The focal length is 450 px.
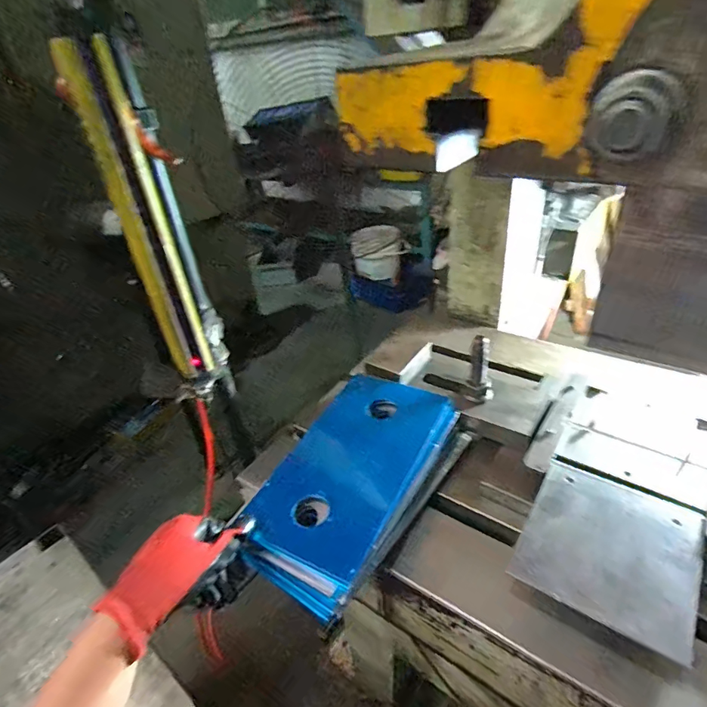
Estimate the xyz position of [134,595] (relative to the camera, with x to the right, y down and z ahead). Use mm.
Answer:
(-180, 200, 371)

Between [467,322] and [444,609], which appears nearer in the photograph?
[444,609]

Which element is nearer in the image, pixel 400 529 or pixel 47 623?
pixel 400 529

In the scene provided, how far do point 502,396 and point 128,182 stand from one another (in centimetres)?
51.2

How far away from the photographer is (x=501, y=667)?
451mm

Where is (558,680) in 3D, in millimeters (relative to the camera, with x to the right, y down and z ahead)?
(186, 297, 408)

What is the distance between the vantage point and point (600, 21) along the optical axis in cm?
20.8

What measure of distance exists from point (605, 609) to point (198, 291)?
1.801 ft

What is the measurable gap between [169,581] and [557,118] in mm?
442

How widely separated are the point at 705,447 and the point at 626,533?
0.168m

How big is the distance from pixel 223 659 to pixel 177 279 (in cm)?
97.5

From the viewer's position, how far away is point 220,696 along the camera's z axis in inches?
40.04

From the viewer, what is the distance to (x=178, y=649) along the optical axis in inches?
40.73

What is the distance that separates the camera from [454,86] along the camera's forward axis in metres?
0.264

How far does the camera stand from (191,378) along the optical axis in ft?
1.844

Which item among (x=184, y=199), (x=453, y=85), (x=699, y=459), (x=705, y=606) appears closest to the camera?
(x=453, y=85)

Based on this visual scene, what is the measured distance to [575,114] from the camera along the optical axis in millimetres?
233

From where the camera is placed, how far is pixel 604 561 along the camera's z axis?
0.420 m

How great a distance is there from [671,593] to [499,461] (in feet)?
0.734

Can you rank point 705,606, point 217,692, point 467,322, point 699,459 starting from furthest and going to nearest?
point 217,692 → point 467,322 → point 699,459 → point 705,606

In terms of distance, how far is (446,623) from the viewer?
47.6 centimetres

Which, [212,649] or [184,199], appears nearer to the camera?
[184,199]

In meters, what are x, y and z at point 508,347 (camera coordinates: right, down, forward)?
(0.257, -0.009, 0.746)
